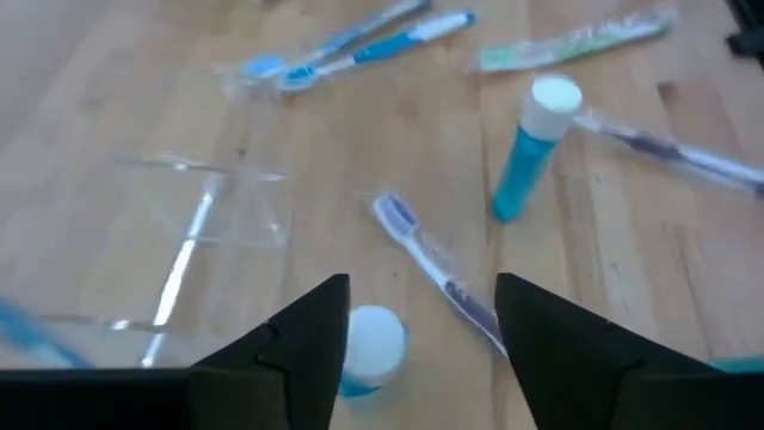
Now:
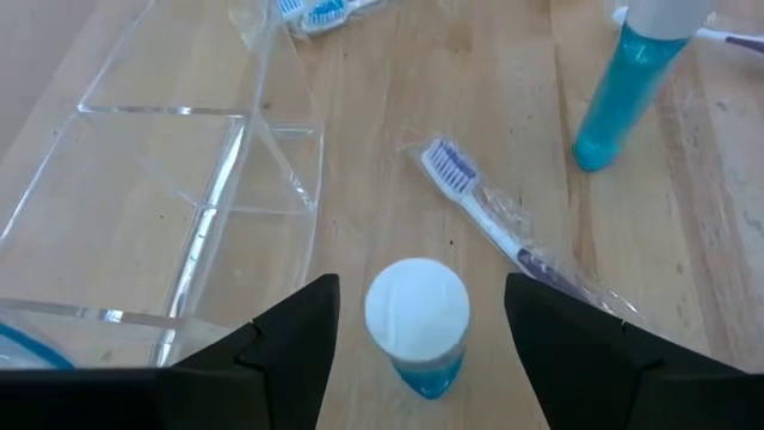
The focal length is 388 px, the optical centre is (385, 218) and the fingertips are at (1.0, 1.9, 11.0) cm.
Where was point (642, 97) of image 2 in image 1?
[535, 173]
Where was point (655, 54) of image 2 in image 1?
[539, 147]
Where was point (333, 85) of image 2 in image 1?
[302, 138]
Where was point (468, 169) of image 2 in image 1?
[410, 217]
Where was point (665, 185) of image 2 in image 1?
[556, 235]
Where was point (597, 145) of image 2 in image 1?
[508, 203]
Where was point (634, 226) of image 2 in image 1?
[533, 266]
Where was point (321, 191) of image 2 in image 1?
[290, 229]
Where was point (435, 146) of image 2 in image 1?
[384, 197]
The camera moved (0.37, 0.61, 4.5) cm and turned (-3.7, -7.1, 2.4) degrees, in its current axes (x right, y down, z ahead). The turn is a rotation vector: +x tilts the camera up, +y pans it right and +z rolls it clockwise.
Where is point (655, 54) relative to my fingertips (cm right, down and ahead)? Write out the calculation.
Match in image 1: (539, 147)
Lens distortion: small
Without the rotation = (539, 147) rotated by (3.7, 7.1, -2.4) degrees = (597, 108)
Parallax in x = 597 - 655 = -58 px
Pixels from centre = 597 - 385 = 212 px
Depth = (focal length · move right - pixels from centre · move ahead) / parallax = (388 · 0.37 - 212 · 4.5) / (-58) = (143.56 - 954) / (-58) = -810.44 / (-58) = 14.0 cm
Right of the camera ≈ 9.9 cm
Down from the camera ≈ -6.0 cm
Offset = (right, down, depth) - fingertips = (9.9, -6.0, 14.0) - (1.0, 1.9, 11.0) = (8.9, -7.9, 3.0) cm
Between the fingers? no
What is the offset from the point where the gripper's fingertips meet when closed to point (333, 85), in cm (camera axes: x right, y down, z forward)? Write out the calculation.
Match in image 1: (302, 138)
Lens distortion: small
Without the rotation = (302, 138) rotated by (3.7, 7.1, -2.4) degrees = (347, 116)
Parallax in y = 116 - 85 = 31 px
Pixels from centre = 116 - 218 = -102 px
Depth = (focal length · move down - pixels from centre · move ahead) / parallax = (388 · 0.61 - (-102) · 4.5) / 31 = (236.68 - (-459)) / 31 = 695.68 / 31 = 22.4 cm
Right of the camera = (x - centre x) · depth / focal length = (333 - 385) · 22.4 / 388 = -3.0 cm
Down from the camera = (y - centre y) · depth / focal length = (85 - 218) · 22.4 / 388 = -7.7 cm
Offset = (right, down, depth) - fingertips = (-3.0, -7.7, 22.4) - (1.0, 1.9, 11.0) = (-4.0, -9.6, 11.4) cm
Between the fingers? no
